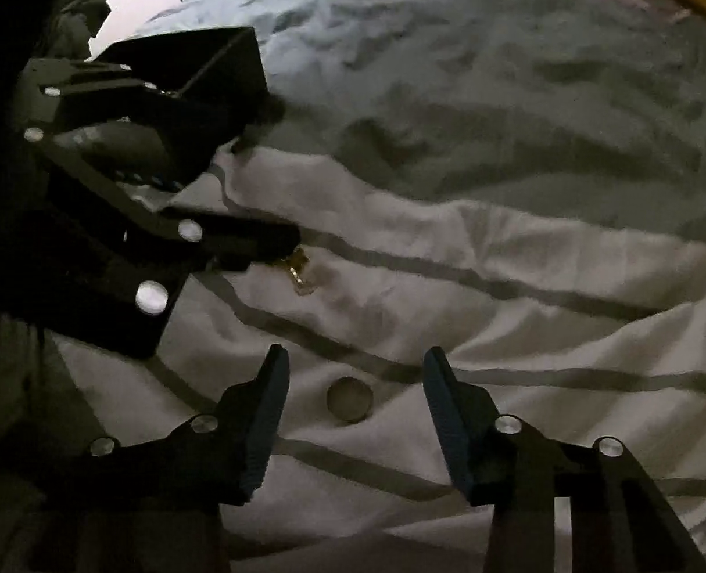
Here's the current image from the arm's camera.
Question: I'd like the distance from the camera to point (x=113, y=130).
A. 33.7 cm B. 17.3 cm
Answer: B

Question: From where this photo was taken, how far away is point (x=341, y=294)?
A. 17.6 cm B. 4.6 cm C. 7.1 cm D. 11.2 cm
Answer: A

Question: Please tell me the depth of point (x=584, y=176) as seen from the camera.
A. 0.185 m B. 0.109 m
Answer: A

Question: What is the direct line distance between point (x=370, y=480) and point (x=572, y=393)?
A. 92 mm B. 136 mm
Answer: A

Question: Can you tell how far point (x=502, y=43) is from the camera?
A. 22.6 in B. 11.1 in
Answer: B

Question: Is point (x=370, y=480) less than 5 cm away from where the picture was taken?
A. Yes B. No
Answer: B

